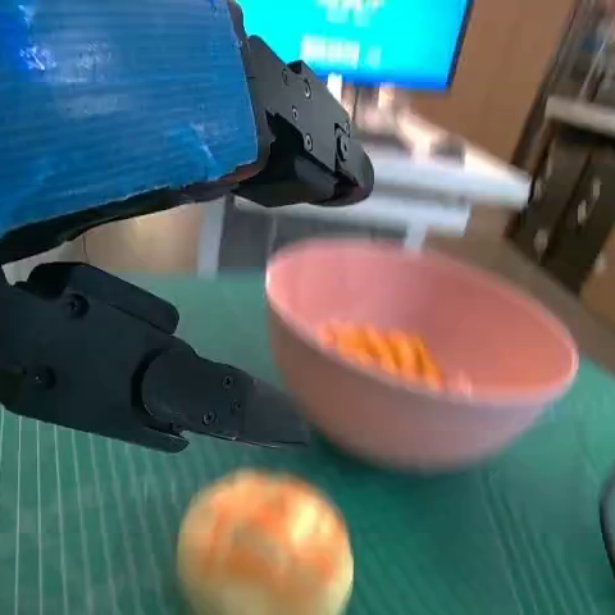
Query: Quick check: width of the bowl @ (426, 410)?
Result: 15.9cm
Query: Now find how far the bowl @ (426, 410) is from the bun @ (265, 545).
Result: 10.1cm
